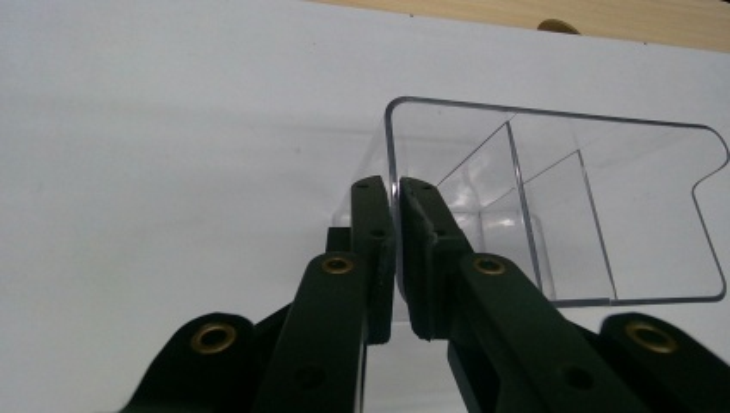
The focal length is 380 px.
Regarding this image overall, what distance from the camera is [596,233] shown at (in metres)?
0.234

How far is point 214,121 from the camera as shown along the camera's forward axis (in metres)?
0.203

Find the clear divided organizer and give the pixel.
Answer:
(603, 172)

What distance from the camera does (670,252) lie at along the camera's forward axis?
0.243 metres

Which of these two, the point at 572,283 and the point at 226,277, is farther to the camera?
the point at 572,283

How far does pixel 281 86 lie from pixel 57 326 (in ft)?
0.521

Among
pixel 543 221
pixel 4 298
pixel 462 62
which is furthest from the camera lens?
pixel 462 62

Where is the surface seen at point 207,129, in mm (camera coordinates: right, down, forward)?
(-85, -41, 200)

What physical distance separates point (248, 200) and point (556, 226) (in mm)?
182

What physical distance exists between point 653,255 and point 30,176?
1.155 feet

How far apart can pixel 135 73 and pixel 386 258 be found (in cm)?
19.4

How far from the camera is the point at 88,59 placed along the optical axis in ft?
0.651

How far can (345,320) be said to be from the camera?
0.060m

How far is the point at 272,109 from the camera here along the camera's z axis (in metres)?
0.213

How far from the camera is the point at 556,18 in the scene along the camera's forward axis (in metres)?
0.326

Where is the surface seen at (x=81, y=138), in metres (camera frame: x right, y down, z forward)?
(-0.141, -0.034, 0.184)

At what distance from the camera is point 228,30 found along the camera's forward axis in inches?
8.82

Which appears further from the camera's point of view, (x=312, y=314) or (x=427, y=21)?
(x=427, y=21)
